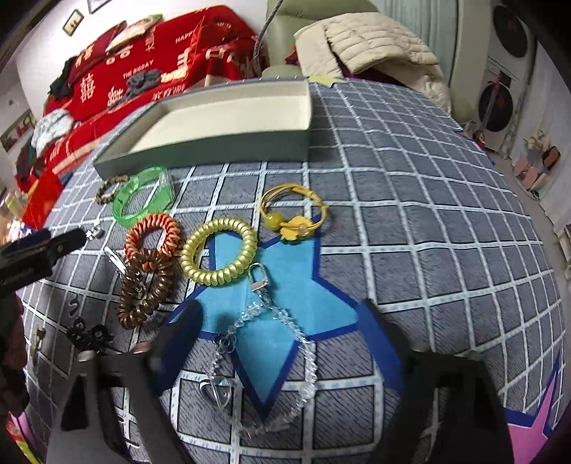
(1) Length of the straight line joining the empty grey-green tray near (214, 143) and pixel (111, 152)? (Unit: inches) Roughly is fine. Format: JSON
Solution: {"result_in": 8}
(2) From the camera, how far is pixel (267, 409)? (Unit: inches) Roughly is fine. Format: JSON
Solution: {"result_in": 4}
(3) Pixel (111, 152) nearer to the lens than pixel (181, 198)? Format: JSON
Solution: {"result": false}
(4) The empty grey-green tray near (214, 143) or pixel (339, 384), which one's closer? Format: JSON
Solution: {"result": "pixel (339, 384)"}
(5) how much behind pixel (178, 262) is pixel (136, 106)
(Unit: inches) Roughly is fine. Format: JSON
Solution: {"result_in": 27}
(6) Please determine how far apart pixel (267, 409) and pixel (178, 262) are. (Unit: inches) Roughly is fine. Format: JSON
Solution: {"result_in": 5}
(7) What is the Euclidean distance between pixel (339, 384) and pixel (136, 106)? (Unit: inches) Roughly is fine. Format: JSON
Solution: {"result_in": 54}
(8) What's the depth to pixel (338, 415)? (Unit: inches) Roughly is fine. Format: JSON
Solution: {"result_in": 3}
